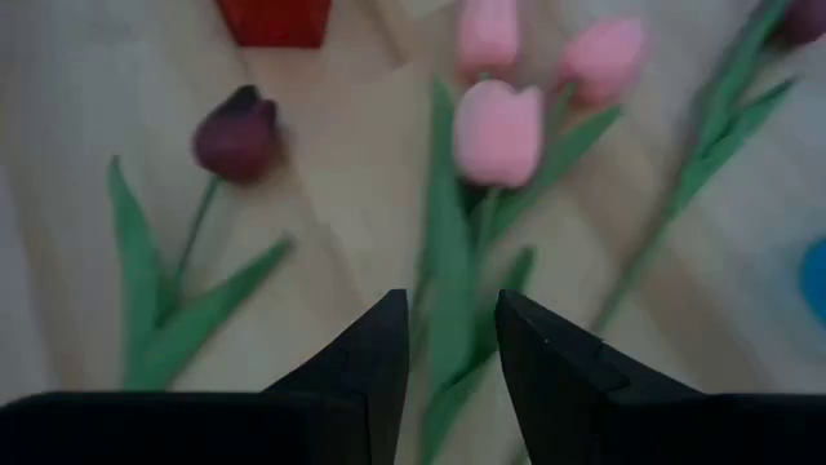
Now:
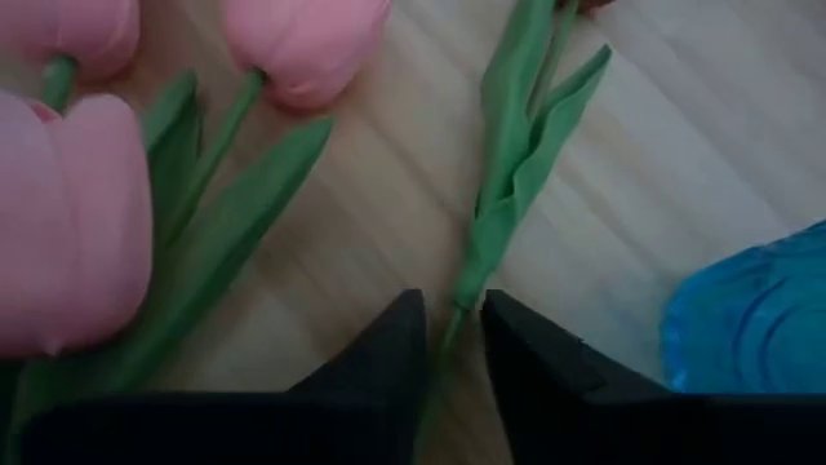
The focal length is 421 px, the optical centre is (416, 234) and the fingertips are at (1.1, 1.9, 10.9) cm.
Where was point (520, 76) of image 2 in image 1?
[727, 89]
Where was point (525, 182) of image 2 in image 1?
[717, 153]
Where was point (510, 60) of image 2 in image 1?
[723, 79]
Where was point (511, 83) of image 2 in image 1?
[721, 97]
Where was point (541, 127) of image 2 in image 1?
[734, 123]
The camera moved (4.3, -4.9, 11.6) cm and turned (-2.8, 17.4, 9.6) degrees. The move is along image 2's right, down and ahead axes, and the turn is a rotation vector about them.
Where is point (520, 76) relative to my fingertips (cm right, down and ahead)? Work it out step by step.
Same point in image 1: (727, 89)
Lens distortion: small, but the point shifts too little to triangulate reliably
Estimated depth: about 11.2 cm
Right of the camera = (x - centre x) * depth / focal length = (520 - 416) * 11.2 / 421 = 2.8 cm
Down from the camera = (y - centre y) * depth / focal length = (76 - 234) * 11.2 / 421 = -4.2 cm
From the fingertips = (right, down, depth) - fingertips = (2.8, -4.2, 11.2) - (1.1, 1.9, 10.9) = (1.7, -6.1, 0.3) cm
Between the fingers? no
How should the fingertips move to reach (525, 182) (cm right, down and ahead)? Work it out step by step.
Same point in image 1: (717, 153)
Lens distortion: too large to triangulate
Estimated depth: about 10.7 cm
Right of the camera = (x - centre x) * depth / focal length = (525 - 416) * 10.7 / 421 = 2.8 cm
Down from the camera = (y - centre y) * depth / focal length = (182 - 234) * 10.7 / 421 = -1.3 cm
From the fingertips = (right, down, depth) - fingertips = (2.8, -1.3, 10.7) - (1.1, 1.9, 10.9) = (1.7, -3.2, -0.2) cm
Between the fingers? no
